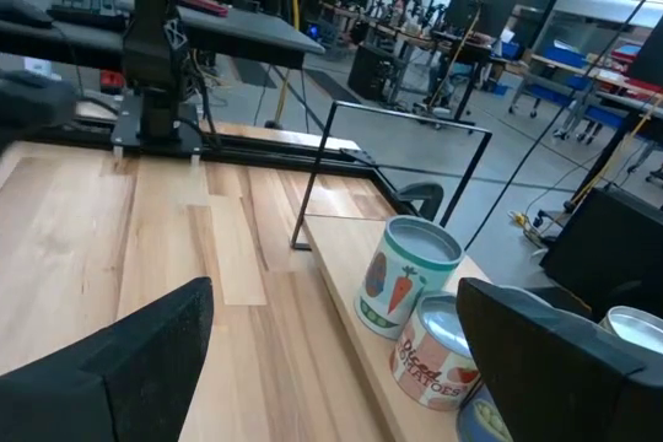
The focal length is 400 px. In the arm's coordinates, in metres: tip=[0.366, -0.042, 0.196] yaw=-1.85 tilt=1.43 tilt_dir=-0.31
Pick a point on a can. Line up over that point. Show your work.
Can: at (420, 253)
Where the gripper would land: below the image
Error right in the image ≈ 0.103 m
Error up in the image ≈ 0.174 m
Image right, in the arm's axes = (cos(yaw), sin(yaw)) = (cos(-1.85), sin(-1.85)) = (-0.276, -0.961)
Image up, in the arm's axes = (-sin(yaw), cos(yaw)) = (0.961, -0.276)
Move = error right · image right + error up · image up = 0.103 · (-0.276, -0.961) + 0.174 · (0.961, -0.276) = (0.139, -0.147) m
Goal = tip + move = (0.366, -0.042) + (0.139, -0.147) = (0.505, -0.189) m
Length of the move = √(0.139² + (-0.147)²) = 0.202 m
Lined up already (within 0.02 m)? 0.202 ≥ 0.02, so no
